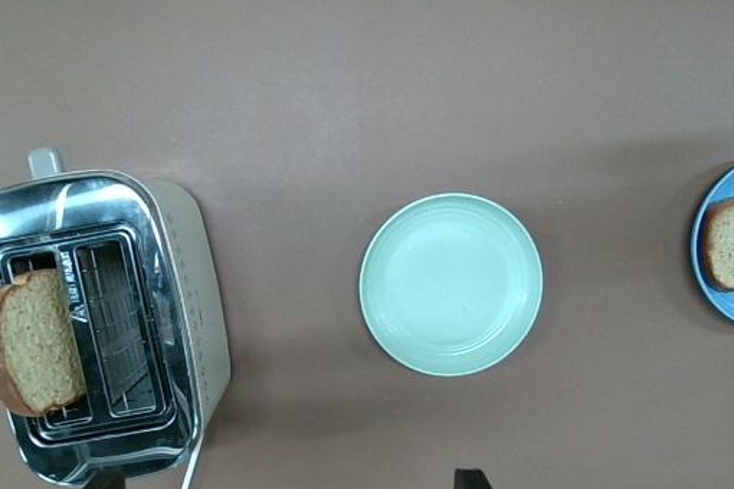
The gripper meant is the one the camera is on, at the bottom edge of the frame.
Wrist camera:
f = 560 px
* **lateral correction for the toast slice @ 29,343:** left
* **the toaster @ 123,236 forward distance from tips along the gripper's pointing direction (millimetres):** 269
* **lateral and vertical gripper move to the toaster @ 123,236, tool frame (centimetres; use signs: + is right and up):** (-14.6, 6.5)
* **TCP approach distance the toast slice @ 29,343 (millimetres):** 246
